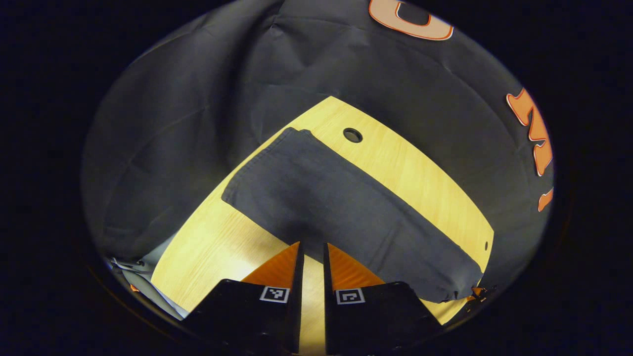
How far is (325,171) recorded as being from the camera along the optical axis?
0.982 feet

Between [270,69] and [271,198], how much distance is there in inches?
19.55

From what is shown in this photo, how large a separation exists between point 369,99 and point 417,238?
0.46m

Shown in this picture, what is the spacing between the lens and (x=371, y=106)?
426 mm

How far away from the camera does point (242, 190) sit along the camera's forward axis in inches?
9.41

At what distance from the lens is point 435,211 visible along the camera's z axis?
340 millimetres

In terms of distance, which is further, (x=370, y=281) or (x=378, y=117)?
(x=378, y=117)

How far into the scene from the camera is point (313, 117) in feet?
1.20

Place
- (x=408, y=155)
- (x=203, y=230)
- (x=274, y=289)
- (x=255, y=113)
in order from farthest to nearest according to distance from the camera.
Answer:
(x=255, y=113), (x=408, y=155), (x=203, y=230), (x=274, y=289)

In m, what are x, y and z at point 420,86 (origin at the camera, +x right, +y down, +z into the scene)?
(0.281, -0.290, 0.277)

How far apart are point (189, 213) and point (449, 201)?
3.883ft

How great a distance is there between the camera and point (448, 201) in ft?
1.23

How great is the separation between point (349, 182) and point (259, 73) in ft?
1.66

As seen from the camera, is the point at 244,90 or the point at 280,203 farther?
the point at 244,90

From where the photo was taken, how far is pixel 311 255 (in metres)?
0.23

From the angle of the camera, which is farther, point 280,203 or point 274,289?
point 280,203

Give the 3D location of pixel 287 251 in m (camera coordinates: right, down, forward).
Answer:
(-0.024, 0.068, 0.121)

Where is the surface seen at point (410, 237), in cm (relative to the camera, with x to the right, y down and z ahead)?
(20.8, 13.8, 28.1)

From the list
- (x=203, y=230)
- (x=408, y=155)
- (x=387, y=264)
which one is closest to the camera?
(x=203, y=230)

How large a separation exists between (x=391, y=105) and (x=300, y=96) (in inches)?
12.97

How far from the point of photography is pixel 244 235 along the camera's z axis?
0.700 ft

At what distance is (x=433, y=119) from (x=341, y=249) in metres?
0.46

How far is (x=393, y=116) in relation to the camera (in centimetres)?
41.1
